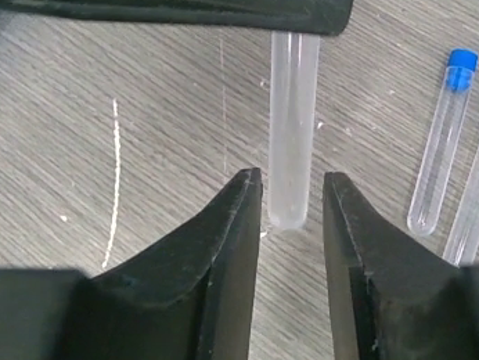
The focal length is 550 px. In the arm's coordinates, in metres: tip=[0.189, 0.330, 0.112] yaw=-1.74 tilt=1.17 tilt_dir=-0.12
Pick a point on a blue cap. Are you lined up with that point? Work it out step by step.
Blue cap: pixel (464, 60)
Spot straight below the gripper: (318, 221)
Gap right in the picture ≈ 0.066 m
Gap up in the picture ≈ 0.068 m
Picture right, in the arm's axes = (cos(yaw), sin(yaw)) = (cos(-1.74), sin(-1.74)) = (-0.168, -0.986)
Picture up, in the arm's axes = (-sin(yaw), cos(yaw)) = (0.986, -0.168)
Move = gap right × picture right + gap up × picture up = 0.066 × (-0.168, -0.986) + 0.068 × (0.986, -0.168) = (0.056, -0.077) m
Goal = tip + move = (0.189, 0.330) + (0.056, -0.077) = (0.245, 0.253) m
Length of the move = √(0.056² + (-0.077)²) = 0.095 m
Lined up (within 0.02 m)? 0.095 ≥ 0.02, so no
